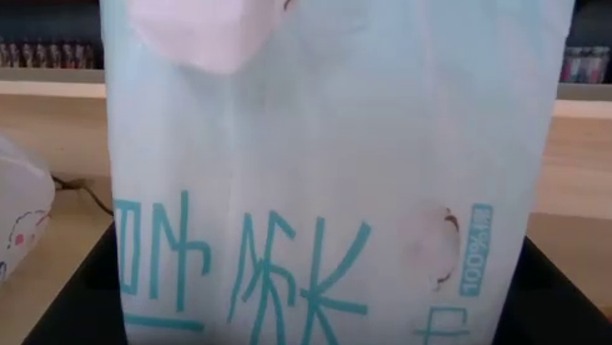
**Question:** Depth to the surface at x=576, y=136, please. [metres] Just the number.
**Answer:** 0.460

**Question:** What distance separates the surface at x=80, y=214 from the camera (metres)? Just the number.
**Answer:** 0.493

**Question:** Could you estimate how far the surface at x=33, y=313 is from the camera (metres)? Just the number.
**Answer:** 0.327

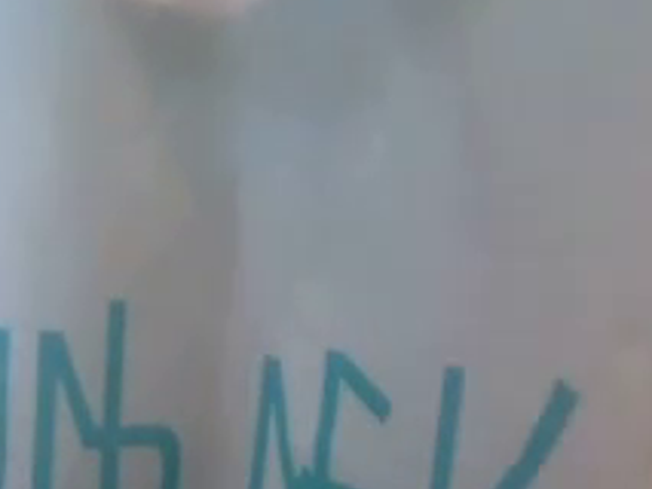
**Question:** Depth to the surface at x=503, y=111, please. [metres] Just the number.
**Answer:** 0.062

**Question:** What distance separates the surface at x=518, y=71 from the camera (metres)? Just the number.
**Answer:** 0.061

**Question:** Could you estimate how far the surface at x=338, y=142 is from the camera (metres)? Just the number.
**Answer:** 0.064

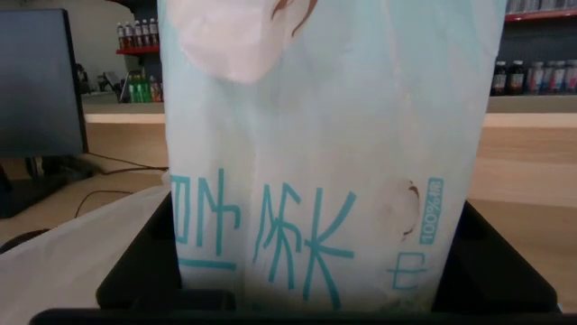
**Question:** Depth to the surface at x=113, y=147, please. [metres] Just the number.
**Answer:** 0.649

**Question:** What distance separates the surface at x=38, y=280 from the camera (metres)? Just the number.
**Answer:** 0.215

**Question:** Could you estimate how far the surface at x=120, y=189 is from the camera (metres)? Just the number.
**Answer:** 0.618

